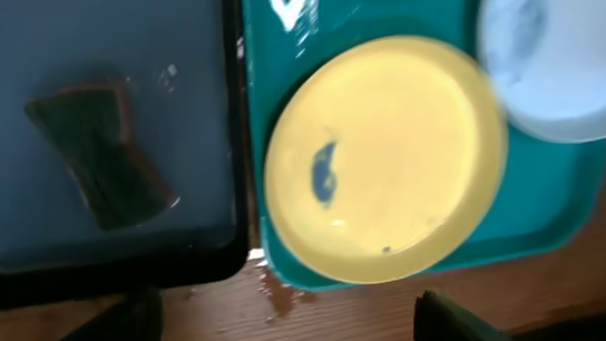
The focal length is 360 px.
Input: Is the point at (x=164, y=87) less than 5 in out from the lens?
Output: No
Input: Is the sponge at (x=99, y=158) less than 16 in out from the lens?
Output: Yes
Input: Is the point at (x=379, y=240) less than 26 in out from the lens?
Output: Yes
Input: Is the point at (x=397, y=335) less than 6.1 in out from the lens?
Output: No
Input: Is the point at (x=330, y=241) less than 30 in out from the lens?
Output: Yes
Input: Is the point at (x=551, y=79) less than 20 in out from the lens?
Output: Yes
